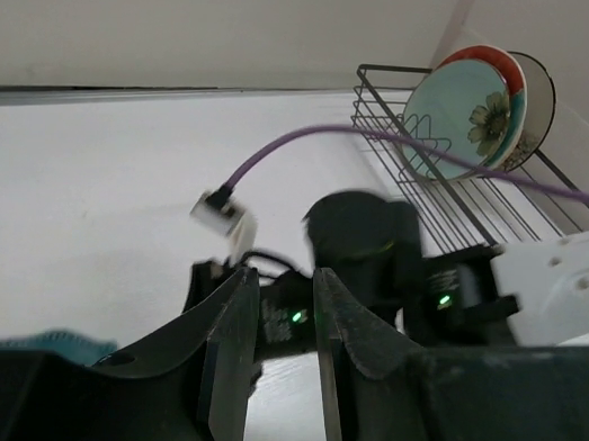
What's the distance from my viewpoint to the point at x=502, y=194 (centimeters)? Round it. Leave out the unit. 81
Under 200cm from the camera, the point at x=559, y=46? yep
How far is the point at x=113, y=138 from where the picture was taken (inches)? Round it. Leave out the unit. 24
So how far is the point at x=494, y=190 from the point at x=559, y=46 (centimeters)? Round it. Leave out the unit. 28
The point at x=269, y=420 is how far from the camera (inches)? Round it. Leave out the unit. 17
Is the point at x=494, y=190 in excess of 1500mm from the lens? nope
